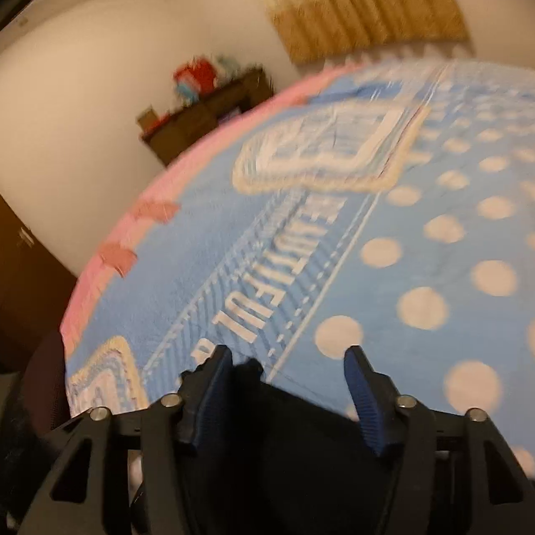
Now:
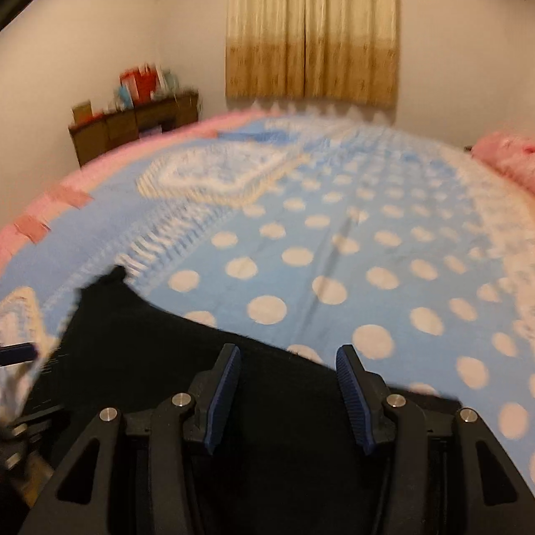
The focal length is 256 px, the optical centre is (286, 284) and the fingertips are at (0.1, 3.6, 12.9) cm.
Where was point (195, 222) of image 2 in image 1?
[325, 224]
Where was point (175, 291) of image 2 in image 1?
[328, 358]
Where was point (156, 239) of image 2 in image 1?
[277, 261]
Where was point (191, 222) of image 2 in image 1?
[320, 225]
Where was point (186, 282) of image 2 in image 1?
[344, 337]
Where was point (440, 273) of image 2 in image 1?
out of view
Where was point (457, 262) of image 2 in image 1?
out of view
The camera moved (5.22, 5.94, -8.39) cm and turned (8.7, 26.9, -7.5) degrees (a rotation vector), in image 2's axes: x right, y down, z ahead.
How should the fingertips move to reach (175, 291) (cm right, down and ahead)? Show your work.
Match in image 1: (328, 358)
Lens distortion: small
Corrected for the turn = (328, 358) rotated by (-8.7, -26.9, 7.5) degrees = (189, 405)
Disparity in y = 405 − 291 = 114 px
Pixels from centre = 405 − 284 = 121 px
Depth = (focal length × move down − pixels from centre × move ahead) / disparity = (256 × 5.94 − 121 × (-8.39)) / 114 = (1520.64 − (-1015.19)) / 114 = 2535.83 / 114 = 22.2 cm
Right of the camera ≈ -10.4 cm
Down from the camera ≈ 0.7 cm
From the fingertips = (right, down, depth) − fingertips = (-10.4, 0.7, 22.2) − (0.1, 3.6, 12.9) = (-10.5, -2.9, 9.3) cm
Between the fingers? no
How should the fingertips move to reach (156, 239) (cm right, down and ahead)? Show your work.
Match in image 1: (277, 261)
Lens distortion: too large to triangulate
Depth by eye ≈ 28.4 cm
Right of the camera ≈ -16.1 cm
Down from the camera ≈ -5.5 cm
From the fingertips = (right, down, depth) − fingertips = (-16.1, -5.5, 28.4) − (0.1, 3.6, 12.9) = (-16.2, -9.1, 15.5) cm
Between the fingers? no
